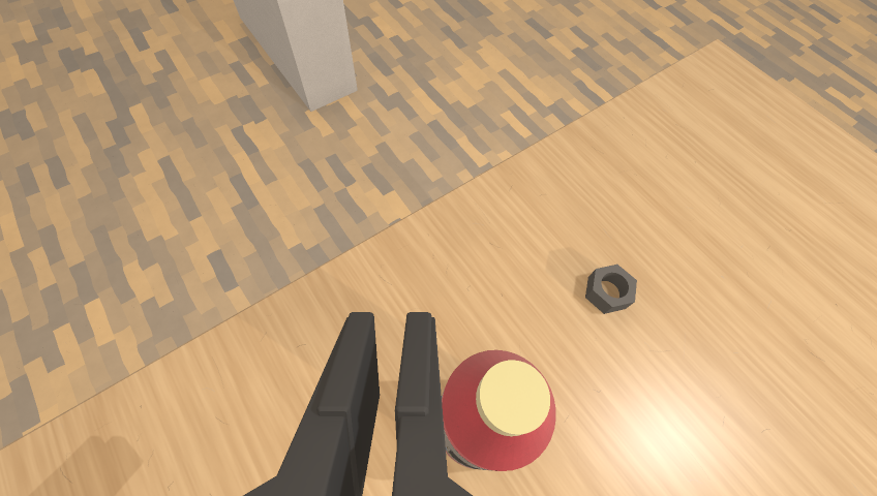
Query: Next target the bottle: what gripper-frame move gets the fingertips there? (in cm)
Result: right by 4, then down by 8, then forward by 6
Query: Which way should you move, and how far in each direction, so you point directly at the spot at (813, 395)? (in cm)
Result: right by 28, then down by 17
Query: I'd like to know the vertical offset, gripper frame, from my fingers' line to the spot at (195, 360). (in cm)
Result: down by 14
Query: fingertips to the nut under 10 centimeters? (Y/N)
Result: N.
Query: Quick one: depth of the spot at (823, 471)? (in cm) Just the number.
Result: 29
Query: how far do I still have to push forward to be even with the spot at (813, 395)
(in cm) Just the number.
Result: 17
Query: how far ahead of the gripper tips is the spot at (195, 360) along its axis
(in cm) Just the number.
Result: 17
